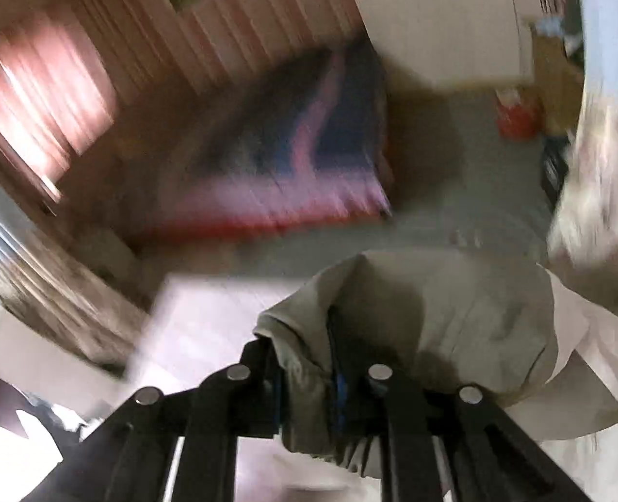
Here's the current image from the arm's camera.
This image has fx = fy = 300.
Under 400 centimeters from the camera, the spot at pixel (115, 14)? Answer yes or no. Yes
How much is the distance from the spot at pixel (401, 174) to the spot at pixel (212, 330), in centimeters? 137.4 centimeters
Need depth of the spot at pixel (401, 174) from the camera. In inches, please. 60.4 inches
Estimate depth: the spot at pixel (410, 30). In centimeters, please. 161.3 centimeters
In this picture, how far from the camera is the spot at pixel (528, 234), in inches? 41.1 inches
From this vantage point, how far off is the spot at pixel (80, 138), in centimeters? 182.2 centimeters
